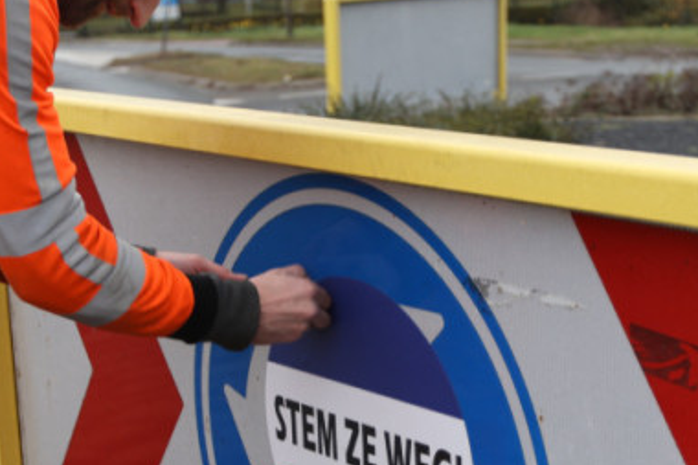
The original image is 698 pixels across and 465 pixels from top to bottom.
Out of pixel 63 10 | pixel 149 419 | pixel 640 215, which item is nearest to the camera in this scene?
pixel 640 215

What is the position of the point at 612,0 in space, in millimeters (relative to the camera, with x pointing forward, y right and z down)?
(40415, 7461, -6531)

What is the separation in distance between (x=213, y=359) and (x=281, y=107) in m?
14.1

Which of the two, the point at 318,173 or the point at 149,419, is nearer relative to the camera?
the point at 318,173

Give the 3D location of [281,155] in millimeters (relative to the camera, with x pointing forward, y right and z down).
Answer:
(2189, -101, -116)

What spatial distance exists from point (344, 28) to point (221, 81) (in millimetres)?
14545

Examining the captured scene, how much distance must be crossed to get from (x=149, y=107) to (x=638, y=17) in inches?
1536

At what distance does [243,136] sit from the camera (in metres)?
2.28

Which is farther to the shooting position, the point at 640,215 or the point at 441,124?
the point at 441,124

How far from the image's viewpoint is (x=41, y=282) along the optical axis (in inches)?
77.2

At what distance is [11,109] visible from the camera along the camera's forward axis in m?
1.87

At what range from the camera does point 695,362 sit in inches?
62.2

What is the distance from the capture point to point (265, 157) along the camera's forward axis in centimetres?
223

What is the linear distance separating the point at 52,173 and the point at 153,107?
607mm

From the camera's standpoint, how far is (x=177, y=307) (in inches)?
82.0

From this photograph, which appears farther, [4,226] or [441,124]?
[441,124]

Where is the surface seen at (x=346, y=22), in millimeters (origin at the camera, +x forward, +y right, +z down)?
(9499, -12, -1370)

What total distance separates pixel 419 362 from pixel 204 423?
65 centimetres

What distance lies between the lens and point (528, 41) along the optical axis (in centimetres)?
3134

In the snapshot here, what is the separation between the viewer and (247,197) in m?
2.36

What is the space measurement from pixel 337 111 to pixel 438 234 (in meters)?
6.42

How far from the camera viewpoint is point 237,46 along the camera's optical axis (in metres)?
35.2

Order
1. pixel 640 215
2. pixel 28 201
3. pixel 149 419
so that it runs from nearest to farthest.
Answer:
pixel 640 215 → pixel 28 201 → pixel 149 419
